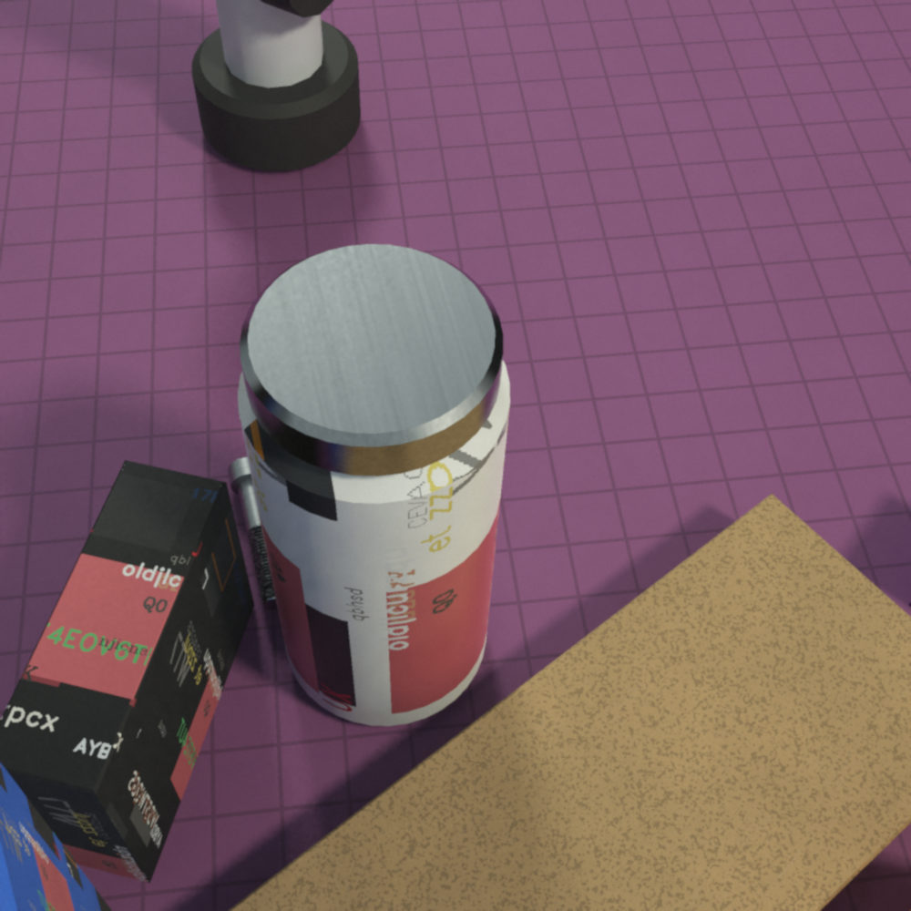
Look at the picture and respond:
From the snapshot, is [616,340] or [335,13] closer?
[616,340]

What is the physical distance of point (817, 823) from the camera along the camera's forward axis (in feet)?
1.124

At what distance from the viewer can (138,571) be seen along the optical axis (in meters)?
0.327

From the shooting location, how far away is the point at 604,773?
13.74 inches

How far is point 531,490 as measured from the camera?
0.433m

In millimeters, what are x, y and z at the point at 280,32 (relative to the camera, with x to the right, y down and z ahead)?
(-68, -163, 478)

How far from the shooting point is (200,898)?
0.351m

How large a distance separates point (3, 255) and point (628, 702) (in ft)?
0.993

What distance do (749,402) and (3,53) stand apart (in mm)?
367

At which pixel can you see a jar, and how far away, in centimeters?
[377, 473], 26.8 centimeters

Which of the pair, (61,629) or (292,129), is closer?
(61,629)

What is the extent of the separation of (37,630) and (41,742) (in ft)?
0.344

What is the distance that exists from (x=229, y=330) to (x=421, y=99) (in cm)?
15.2

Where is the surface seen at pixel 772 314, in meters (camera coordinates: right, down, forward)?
(0.123, -0.055, 0.482)

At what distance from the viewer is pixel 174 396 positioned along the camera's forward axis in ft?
1.484

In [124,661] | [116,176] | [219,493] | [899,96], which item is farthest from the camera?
[899,96]

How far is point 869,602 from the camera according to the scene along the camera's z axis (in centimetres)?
38.2

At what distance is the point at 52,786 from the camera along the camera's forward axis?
0.972 ft
